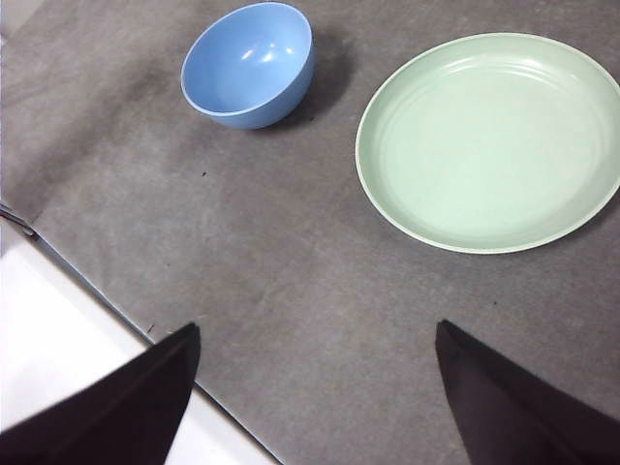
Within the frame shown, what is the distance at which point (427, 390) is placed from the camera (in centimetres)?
30.1

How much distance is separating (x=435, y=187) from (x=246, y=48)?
25.6cm

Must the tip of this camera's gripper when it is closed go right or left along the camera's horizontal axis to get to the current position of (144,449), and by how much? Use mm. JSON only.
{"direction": "left", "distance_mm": 37}

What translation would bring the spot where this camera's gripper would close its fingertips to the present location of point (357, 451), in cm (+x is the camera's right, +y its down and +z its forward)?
(2.6, 12.1, 17.6)

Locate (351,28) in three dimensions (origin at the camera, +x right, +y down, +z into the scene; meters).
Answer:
(0.035, -0.213, 0.460)

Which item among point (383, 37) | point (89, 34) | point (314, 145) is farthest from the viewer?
point (89, 34)

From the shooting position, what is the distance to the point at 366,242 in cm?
35.8

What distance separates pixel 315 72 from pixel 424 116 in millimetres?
133

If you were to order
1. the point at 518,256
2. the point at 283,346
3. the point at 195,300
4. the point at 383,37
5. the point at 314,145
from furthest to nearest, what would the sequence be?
1. the point at 383,37
2. the point at 314,145
3. the point at 195,300
4. the point at 283,346
5. the point at 518,256

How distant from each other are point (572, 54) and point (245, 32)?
0.304 m

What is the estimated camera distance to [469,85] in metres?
0.388

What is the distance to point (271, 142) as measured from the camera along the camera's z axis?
43.1 cm

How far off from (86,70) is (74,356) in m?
0.376

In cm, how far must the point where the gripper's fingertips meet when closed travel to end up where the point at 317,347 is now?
22.2

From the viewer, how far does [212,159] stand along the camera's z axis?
446mm

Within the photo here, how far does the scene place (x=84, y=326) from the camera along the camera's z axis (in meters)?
0.408

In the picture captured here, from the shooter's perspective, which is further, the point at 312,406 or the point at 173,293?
the point at 173,293

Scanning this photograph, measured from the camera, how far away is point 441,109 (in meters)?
0.384

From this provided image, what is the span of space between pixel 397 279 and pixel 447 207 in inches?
2.77

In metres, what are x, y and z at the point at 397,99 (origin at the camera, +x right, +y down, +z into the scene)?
(0.071, -0.117, 0.389)

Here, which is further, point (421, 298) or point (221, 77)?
point (221, 77)

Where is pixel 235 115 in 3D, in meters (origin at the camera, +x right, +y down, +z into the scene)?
(-0.071, -0.100, 0.380)

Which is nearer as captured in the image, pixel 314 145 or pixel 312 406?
pixel 312 406

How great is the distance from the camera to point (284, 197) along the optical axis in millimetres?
401

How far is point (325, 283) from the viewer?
13.99 inches

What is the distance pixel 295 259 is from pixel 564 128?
239mm

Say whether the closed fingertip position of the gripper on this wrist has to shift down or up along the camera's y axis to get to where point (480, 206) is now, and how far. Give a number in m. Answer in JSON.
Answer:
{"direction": "up", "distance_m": 0.049}
